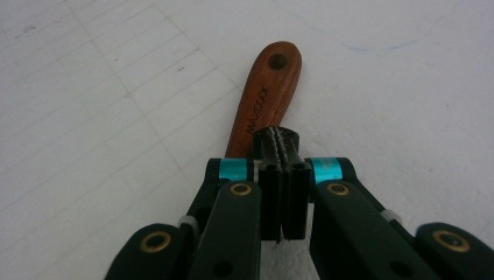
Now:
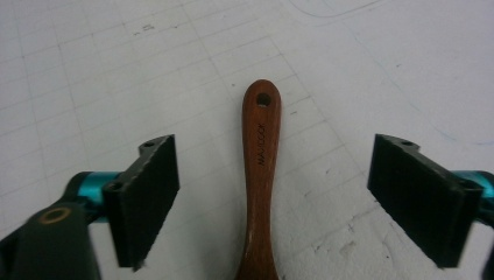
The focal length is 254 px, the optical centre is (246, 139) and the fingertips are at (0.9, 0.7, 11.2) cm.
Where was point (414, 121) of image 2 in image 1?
[317, 43]
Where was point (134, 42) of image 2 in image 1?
[13, 46]
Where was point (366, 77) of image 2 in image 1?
[260, 15]
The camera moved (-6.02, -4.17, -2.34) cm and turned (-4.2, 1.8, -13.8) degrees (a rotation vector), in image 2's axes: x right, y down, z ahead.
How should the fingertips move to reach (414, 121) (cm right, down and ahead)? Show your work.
In image 1: (317, 43)
Lens distortion: small
With the camera's turn undone = (317, 43) rotated by (4.2, -1.8, 13.8) degrees = (334, 42)
Disparity in x = 334 - 414 = -80 px
Pixels from centre = 334 - 246 = 88 px
Depth = (focal length * move right - pixels from centre * move ahead) / disparity = (254 * (-6.02) - 88 * (-2.34)) / (-80) = (-1529.08 - (-205.92)) / (-80) = -1323.16 / (-80) = 16.5 cm
Right of the camera = (x - centre x) * depth / focal length = (414 - 246) * 16.5 / 254 = 10.9 cm
Down from the camera = (y - centre y) * depth / focal length = (121 - 139) * 16.5 / 254 = -1.2 cm
From the fingertips = (right, down, depth) - fingertips = (10.9, -1.2, 16.5) - (0.9, 0.7, 11.2) = (10.0, -1.9, 5.3) cm
If I closed now, would that point be between the fingertips? no
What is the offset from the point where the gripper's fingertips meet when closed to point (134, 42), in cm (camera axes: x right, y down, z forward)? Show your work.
In image 1: (13, 46)
Lens distortion: small
With the camera's turn undone = (13, 46) rotated by (4.2, -1.8, 13.8) degrees = (22, -37)
Disparity in x = 22 - 134 = -112 px
Pixels from centre = 22 - 246 = -224 px
Depth = (focal length * move right - pixels from centre * move ahead) / disparity = (254 * (-6.02) - (-224) * (-2.34)) / (-112) = (-1529.08 - 524.16) / (-112) = -2053.24 / (-112) = 18.3 cm
Right of the camera = (x - centre x) * depth / focal length = (134 - 246) * 18.3 / 254 = -8.1 cm
Down from the camera = (y - centre y) * depth / focal length = (42 - 139) * 18.3 / 254 = -7.0 cm
From the fingertips = (right, down, depth) - fingertips = (-8.1, -7.0, 18.3) - (0.9, 0.7, 11.2) = (-9.0, -7.7, 7.1) cm
If I closed now, would that point be between the fingertips? no
